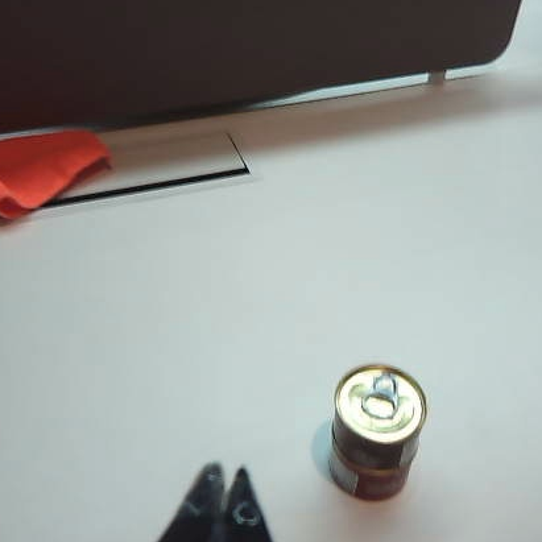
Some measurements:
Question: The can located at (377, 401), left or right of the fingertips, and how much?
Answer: Just about 62 mm to the right.

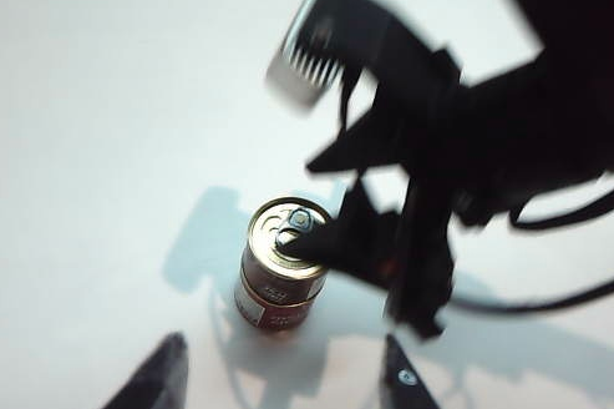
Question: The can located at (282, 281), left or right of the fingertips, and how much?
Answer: Just about 24 mm to the left.

